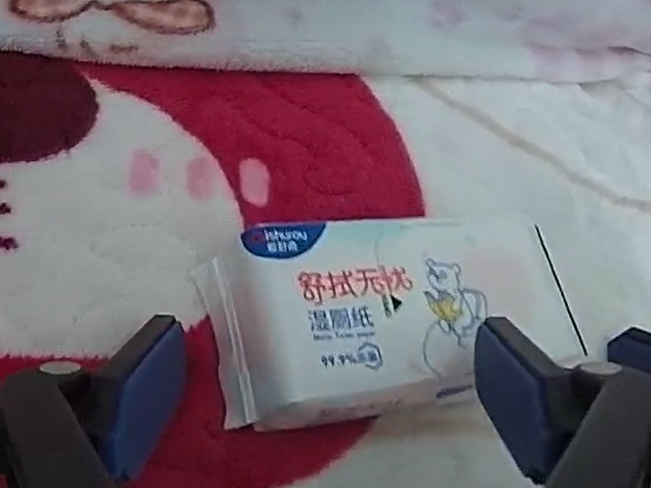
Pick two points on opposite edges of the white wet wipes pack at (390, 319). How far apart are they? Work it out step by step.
Actual size ≈ 4.4 cm
Opposite edges: (377, 220), (403, 407)
Apparent size = √((403 - 377)² + (407 - 220)²) = 189 px
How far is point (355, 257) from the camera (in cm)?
17.1
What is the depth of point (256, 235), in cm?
16.5
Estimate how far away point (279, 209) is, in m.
0.191
